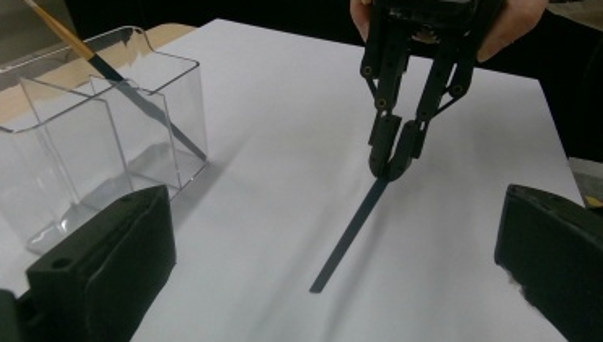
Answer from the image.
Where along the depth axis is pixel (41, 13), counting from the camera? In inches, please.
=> Depth: 7.6 in.
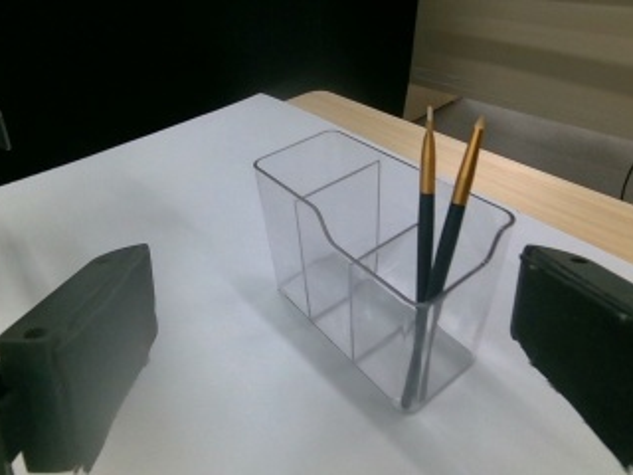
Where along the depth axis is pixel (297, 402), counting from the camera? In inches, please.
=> Depth: 9.2 in.
